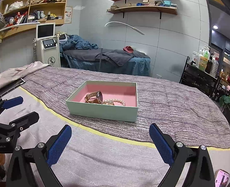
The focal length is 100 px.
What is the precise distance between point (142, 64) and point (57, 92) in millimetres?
924

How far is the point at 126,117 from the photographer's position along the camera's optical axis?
0.239 meters

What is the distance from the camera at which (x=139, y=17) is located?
1158 millimetres

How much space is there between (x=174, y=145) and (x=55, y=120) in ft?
0.939

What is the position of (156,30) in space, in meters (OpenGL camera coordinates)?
(0.596, 0.902, -1.097)

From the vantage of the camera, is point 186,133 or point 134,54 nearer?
point 186,133

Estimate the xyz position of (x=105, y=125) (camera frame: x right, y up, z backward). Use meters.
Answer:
(-0.024, -0.079, -0.236)

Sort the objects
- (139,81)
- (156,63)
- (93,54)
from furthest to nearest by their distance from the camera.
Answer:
(156,63)
(93,54)
(139,81)

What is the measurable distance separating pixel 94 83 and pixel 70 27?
2.741 m

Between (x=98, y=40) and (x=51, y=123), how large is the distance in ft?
6.965

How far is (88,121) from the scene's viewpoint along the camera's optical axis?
249 millimetres

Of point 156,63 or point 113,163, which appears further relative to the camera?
point 156,63

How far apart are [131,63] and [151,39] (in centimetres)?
69.0

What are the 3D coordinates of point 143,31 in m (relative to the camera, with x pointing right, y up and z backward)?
(0.444, 0.950, -1.230)

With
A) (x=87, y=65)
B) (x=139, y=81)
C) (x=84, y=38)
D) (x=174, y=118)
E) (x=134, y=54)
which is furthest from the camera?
(x=84, y=38)

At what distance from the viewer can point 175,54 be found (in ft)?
3.450

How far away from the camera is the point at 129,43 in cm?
148.2

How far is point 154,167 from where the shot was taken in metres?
0.130

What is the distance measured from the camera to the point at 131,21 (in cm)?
127.8

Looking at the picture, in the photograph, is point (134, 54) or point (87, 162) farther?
point (134, 54)

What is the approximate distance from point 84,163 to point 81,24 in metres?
3.045

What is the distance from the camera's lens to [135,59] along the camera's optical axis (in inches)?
37.25

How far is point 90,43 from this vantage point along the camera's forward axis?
5.554 feet
